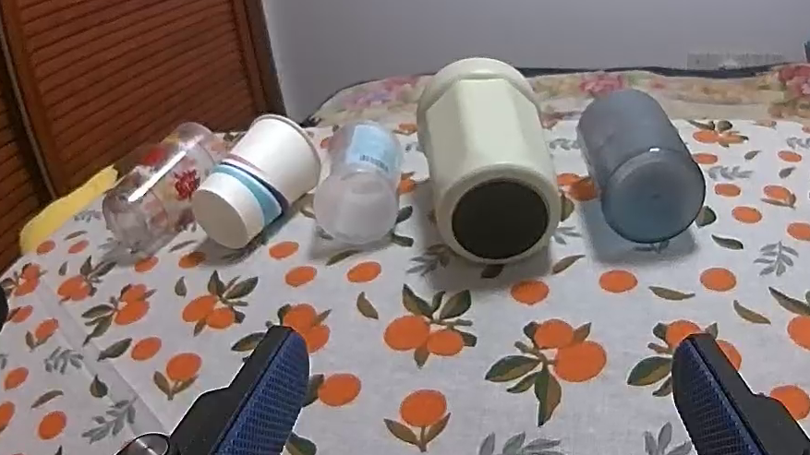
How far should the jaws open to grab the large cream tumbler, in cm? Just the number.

6.8

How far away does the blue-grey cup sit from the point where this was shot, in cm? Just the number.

30.8

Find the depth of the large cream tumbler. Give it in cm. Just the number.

29.4

